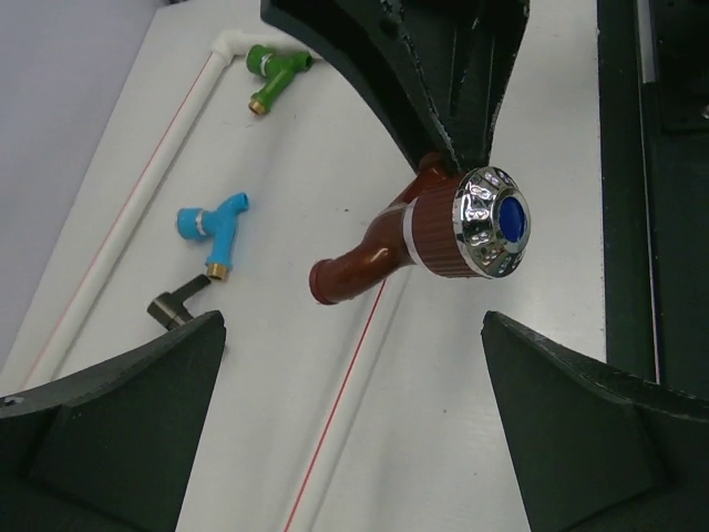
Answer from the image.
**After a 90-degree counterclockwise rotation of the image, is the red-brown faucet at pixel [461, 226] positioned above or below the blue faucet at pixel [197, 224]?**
above

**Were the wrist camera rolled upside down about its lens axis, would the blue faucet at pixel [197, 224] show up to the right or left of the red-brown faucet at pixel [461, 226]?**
right

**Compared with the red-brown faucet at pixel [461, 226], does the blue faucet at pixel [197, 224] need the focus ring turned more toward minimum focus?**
no

